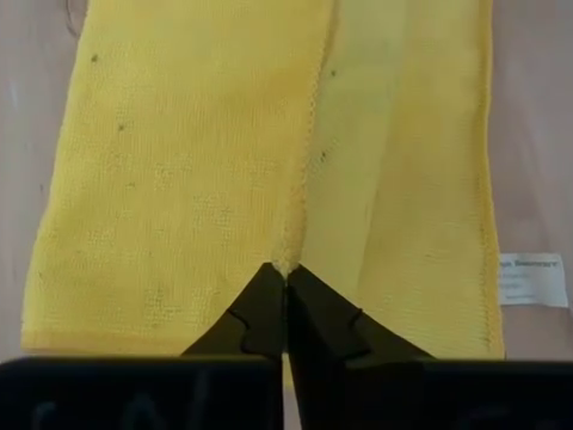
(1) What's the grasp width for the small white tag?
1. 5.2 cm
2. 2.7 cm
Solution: 2. 2.7 cm
